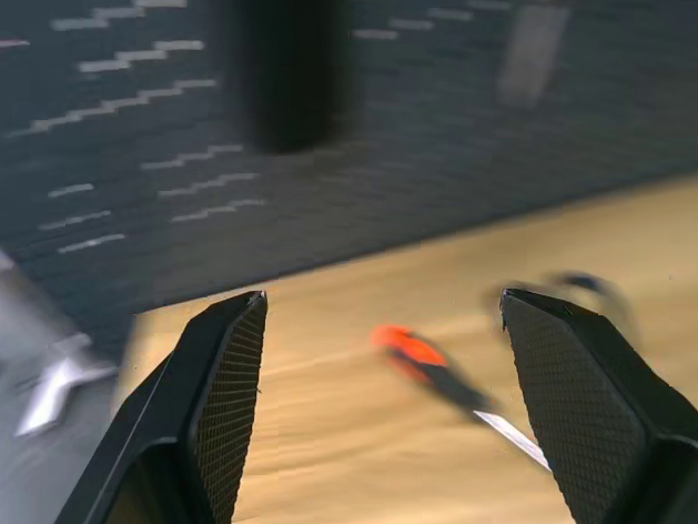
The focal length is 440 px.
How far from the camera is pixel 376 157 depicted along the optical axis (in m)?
0.338

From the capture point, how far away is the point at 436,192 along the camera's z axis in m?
0.365

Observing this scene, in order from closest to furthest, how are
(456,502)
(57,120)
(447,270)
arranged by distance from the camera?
(456,502) < (57,120) < (447,270)

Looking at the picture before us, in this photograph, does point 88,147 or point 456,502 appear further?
point 88,147

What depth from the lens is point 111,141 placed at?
1.019ft

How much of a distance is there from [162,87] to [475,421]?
0.972 ft

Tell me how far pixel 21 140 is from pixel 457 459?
1.189 ft

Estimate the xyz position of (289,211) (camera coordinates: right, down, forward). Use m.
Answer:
(-0.050, -0.042, 0.367)

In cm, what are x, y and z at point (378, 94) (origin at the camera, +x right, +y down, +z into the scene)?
(2.1, -11.6, 30.4)

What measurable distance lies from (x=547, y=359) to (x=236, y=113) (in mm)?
278

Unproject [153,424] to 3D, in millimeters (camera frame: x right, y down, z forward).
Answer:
(-28, 23, 61)

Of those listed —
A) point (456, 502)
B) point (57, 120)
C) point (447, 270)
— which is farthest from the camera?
point (447, 270)

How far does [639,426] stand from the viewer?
6.0cm

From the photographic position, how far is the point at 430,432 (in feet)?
0.905

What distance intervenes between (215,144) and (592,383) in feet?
0.997

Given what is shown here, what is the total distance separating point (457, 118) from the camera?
32.1cm

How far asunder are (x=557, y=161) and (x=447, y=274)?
0.128m

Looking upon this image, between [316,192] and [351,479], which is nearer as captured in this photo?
[351,479]

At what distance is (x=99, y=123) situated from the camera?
0.301 metres

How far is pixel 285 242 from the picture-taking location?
0.389 meters

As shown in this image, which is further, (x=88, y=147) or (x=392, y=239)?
(x=392, y=239)

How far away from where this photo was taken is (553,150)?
34.8 cm

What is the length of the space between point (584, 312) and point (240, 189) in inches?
12.00
